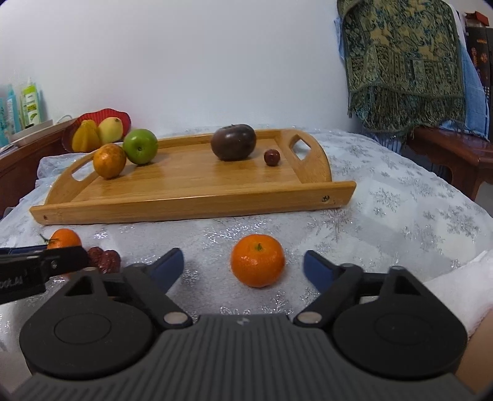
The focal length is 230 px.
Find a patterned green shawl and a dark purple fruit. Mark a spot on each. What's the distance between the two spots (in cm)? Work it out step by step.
Patterned green shawl: pixel (401, 46), depth ≈ 51.6 cm
Dark purple fruit: pixel (233, 142), depth ≈ 31.3 cm
Difference in the image plane ≈ 70.2 cm
Depth difference = 51.6 - 31.3 = 20.3 cm
Total distance = sqrt(difference in the image plane^2 + depth difference^2) = sqrt(70.2^2 + 20.3^2) = 73.1 cm
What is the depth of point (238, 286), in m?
0.153
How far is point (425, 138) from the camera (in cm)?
49.8
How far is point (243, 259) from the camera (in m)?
0.145
